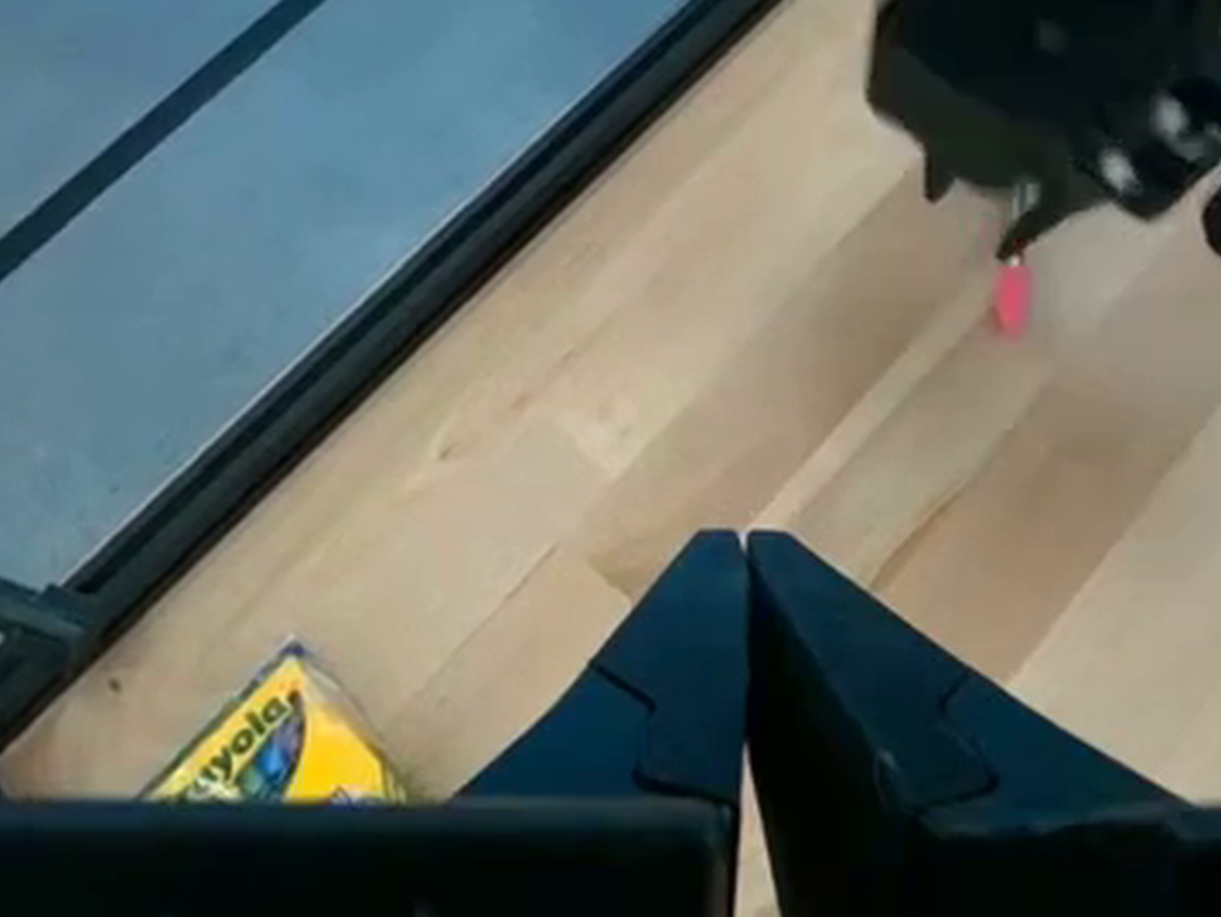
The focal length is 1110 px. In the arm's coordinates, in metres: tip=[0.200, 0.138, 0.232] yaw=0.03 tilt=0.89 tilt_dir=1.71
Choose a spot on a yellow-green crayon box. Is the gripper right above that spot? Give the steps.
Yellow-green crayon box: pixel (277, 741)
Going straight down, the gripper lands at: (794, 896)
Gap right in the picture ≈ -0.152 m
Gap up in the picture ≈ 0.042 m
Picture right, in the arm's axes = (cos(yaw), sin(yaw)) = (cos(0.03), sin(0.03)) = (1.000, 0.030)
Picture up, in the arm's axes = (-sin(yaw), cos(yaw)) = (-0.030, 1.000)
Move = gap right × picture right + gap up × picture up = -0.152 × (1.000, 0.030) + 0.042 × (-0.030, 1.000) = (-0.153, 0.037) m
New position = tip + move = (0.200, 0.138) + (-0.153, 0.037) = (0.047, 0.175) m
Length of the move = √((-0.153)² + 0.037²) = 0.157 m
Lined up (within 0.02 m)? 0.157 ≥ 0.02, so no
